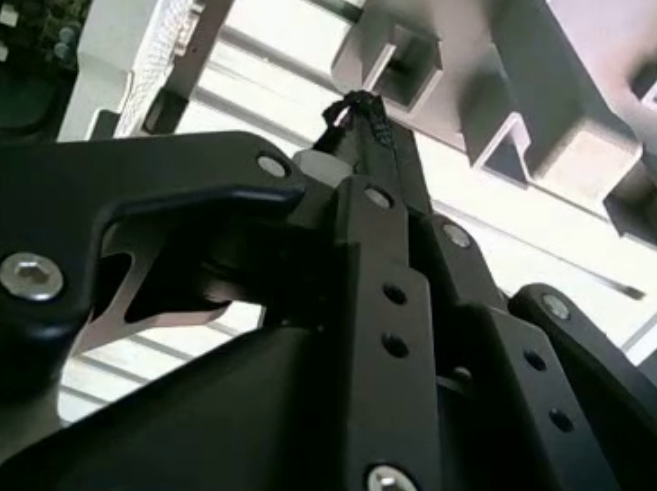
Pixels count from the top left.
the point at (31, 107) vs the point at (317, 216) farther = point at (31, 107)
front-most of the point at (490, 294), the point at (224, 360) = point at (224, 360)
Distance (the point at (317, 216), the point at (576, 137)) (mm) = 143
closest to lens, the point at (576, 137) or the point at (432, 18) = point at (576, 137)
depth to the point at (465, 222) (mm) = 435
